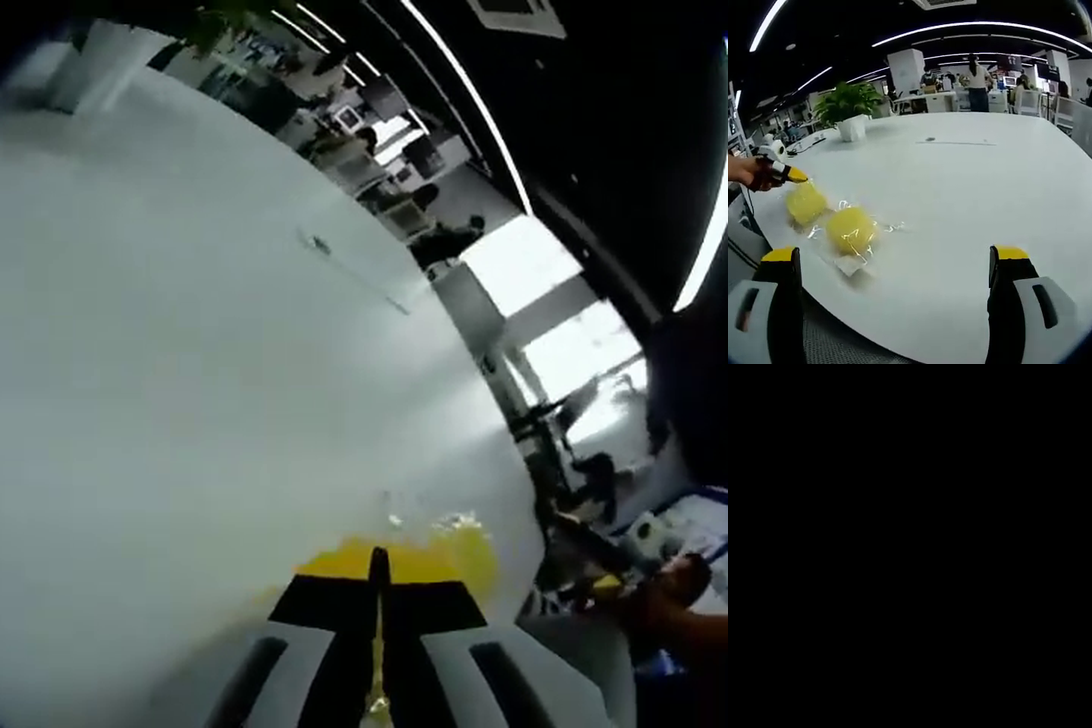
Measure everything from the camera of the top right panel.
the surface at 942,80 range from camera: 4608 millimetres
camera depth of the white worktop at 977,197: 296 millimetres
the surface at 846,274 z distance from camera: 185 millimetres
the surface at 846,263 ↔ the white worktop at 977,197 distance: 265 millimetres
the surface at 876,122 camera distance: 1140 millimetres
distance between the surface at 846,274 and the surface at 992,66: 7734 millimetres
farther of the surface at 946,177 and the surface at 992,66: the surface at 992,66
